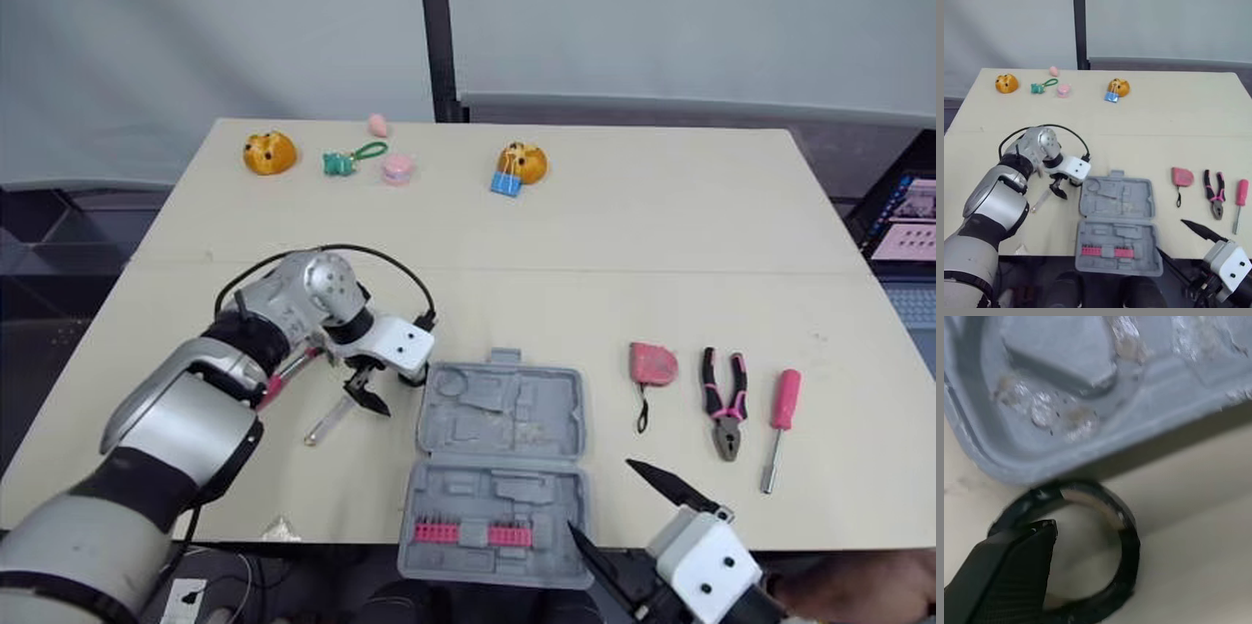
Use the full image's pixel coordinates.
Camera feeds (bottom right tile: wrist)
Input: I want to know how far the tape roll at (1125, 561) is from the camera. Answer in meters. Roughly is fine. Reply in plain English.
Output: Approximately 0.11 meters.
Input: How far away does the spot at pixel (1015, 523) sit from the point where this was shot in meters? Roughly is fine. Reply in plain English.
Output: It's roughly 0.11 meters from the lens.
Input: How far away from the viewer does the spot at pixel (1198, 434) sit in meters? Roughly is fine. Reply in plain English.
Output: 0.11 meters, roughly.
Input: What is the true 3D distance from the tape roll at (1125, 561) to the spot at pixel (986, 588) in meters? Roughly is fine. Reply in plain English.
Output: I'd say 0.05 meters.
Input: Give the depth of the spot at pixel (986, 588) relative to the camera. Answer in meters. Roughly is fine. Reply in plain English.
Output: Depth: 0.07 meters.
